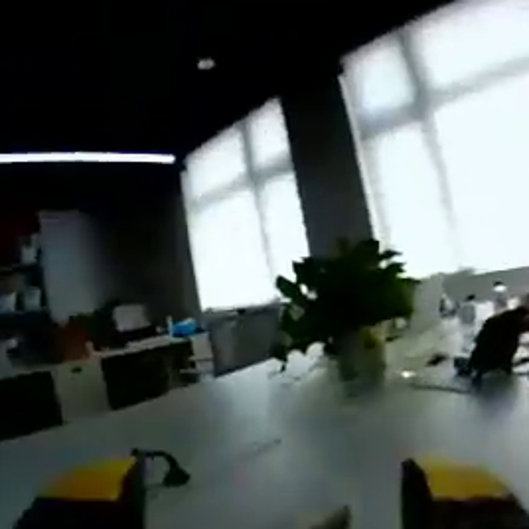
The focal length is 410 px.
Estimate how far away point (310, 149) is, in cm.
316.3
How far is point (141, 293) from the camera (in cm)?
509.8
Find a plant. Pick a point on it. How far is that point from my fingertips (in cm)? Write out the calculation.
Where the fingertips would meet: pixel (268, 444), depth ≈ 12.4 cm
Plant: pixel (346, 293), depth ≈ 108.6 cm
Ahead = object depth − fingertip depth = 108.6 − 12.4 = 96.2 cm
Right of the fingertips ≈ 18.7 cm
Down from the fingertips ≈ -2.8 cm
Straight-line distance = √(ahead² + right² + down²) = √(96.2² + 18.7² + (-2.8)²) = 98.0 cm
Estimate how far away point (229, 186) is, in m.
3.950
